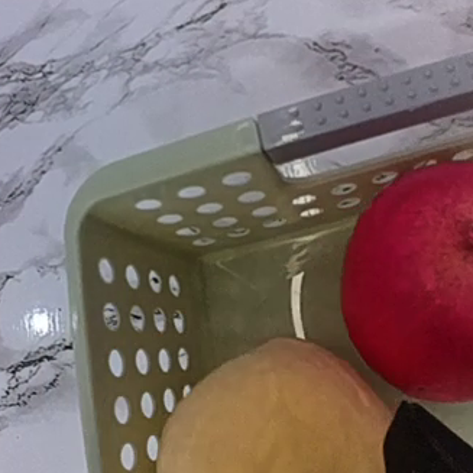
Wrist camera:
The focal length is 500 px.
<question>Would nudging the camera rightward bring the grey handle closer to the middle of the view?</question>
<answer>Yes</answer>
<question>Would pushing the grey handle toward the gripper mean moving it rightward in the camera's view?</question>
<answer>No</answer>
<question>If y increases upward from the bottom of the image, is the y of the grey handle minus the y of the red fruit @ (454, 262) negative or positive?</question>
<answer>Positive</answer>
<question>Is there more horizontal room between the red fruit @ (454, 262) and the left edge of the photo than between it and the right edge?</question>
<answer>Yes</answer>
